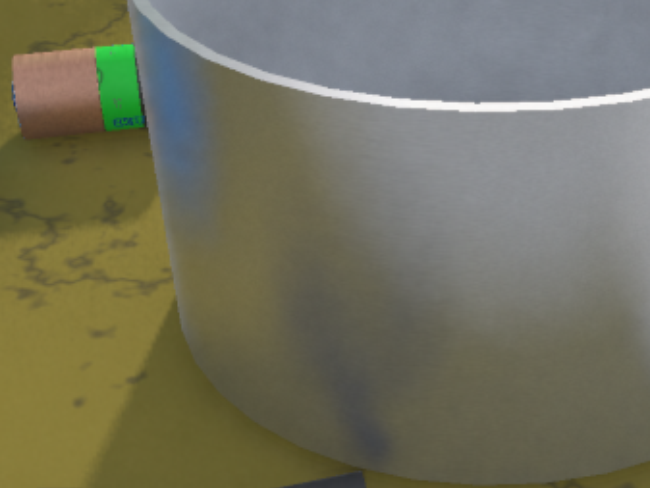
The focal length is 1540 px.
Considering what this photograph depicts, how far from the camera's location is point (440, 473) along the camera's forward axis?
1.117ft

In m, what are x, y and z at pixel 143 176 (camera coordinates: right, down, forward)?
(-0.053, -0.020, 0.464)

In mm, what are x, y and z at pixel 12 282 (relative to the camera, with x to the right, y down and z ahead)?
(-83, 10, 422)

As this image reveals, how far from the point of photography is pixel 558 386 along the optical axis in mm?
324

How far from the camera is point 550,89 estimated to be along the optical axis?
463 mm

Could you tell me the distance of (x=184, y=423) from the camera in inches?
14.49

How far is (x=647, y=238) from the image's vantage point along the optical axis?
1.004 ft

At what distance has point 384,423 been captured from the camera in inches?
13.26

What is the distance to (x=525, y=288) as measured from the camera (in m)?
0.31

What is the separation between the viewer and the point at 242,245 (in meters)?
0.33

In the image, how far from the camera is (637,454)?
340 millimetres
